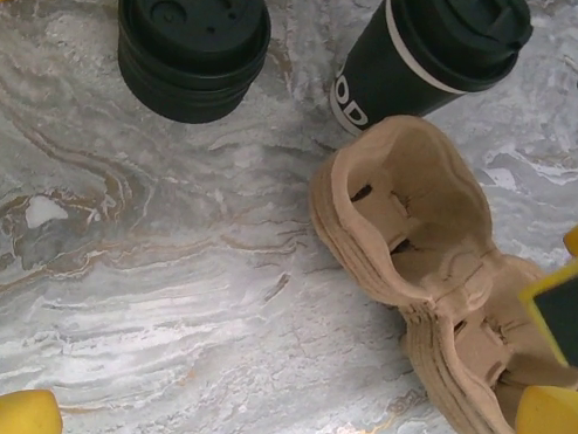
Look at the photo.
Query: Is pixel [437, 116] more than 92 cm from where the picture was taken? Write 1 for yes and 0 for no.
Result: 0
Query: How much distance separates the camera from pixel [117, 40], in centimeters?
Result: 30.6 cm
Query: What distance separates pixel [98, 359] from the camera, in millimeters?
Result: 251 mm
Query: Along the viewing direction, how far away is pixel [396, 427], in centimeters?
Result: 30.9 cm
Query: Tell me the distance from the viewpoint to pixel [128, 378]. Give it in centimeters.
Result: 25.4 cm
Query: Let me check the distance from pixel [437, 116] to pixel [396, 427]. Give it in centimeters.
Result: 25.3 cm
